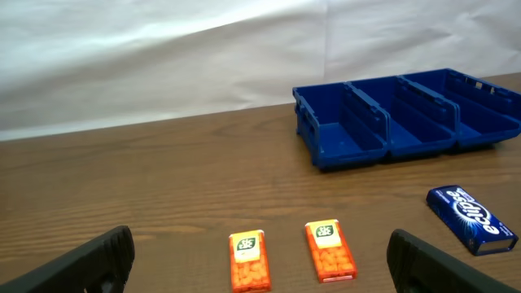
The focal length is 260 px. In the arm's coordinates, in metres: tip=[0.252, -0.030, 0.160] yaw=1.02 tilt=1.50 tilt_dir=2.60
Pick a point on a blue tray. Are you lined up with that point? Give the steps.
Blue tray: at (413, 115)
Where the gripper would land if it went straight down: below the image
Error right in the image: about 0.234 m
Error up in the image: about 0.358 m
Image right, in the arm's axes = (cos(yaw), sin(yaw)) = (cos(1.02), sin(1.02)) = (0.523, 0.852)
Image up, in the arm's axes = (-sin(yaw), cos(yaw)) = (-0.852, 0.523)
Move = error right * image right + error up * image up = 0.234 * (0.523, 0.852) + 0.358 * (-0.852, 0.523) = (-0.183, 0.387) m
Goal = tip + move = (0.252, -0.030) + (-0.183, 0.387) = (0.069, 0.357) m
Distance to move = sqrt((-0.183)^2 + 0.387^2) = 0.428 m
Lined up (within 0.02 m)? 0.428 >= 0.02, so no
